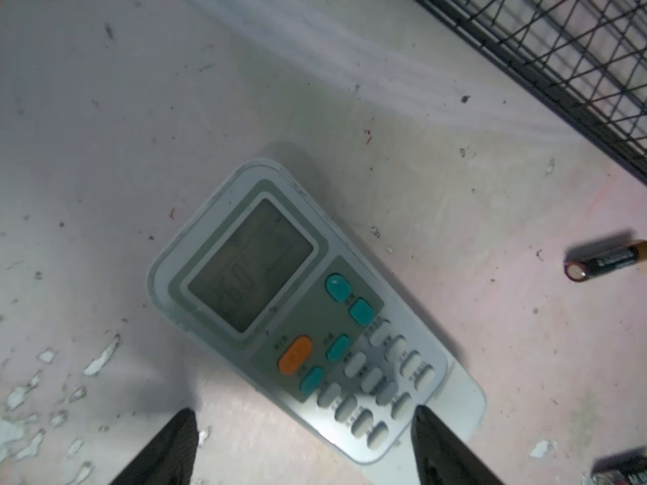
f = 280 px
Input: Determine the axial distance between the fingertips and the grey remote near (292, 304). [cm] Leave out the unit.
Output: 1.8
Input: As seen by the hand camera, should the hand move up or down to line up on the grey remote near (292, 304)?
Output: up
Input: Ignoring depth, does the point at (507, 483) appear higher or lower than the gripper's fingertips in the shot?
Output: lower
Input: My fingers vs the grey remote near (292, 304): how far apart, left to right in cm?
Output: 0.2 to the left
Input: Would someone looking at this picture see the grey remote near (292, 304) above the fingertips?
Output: yes
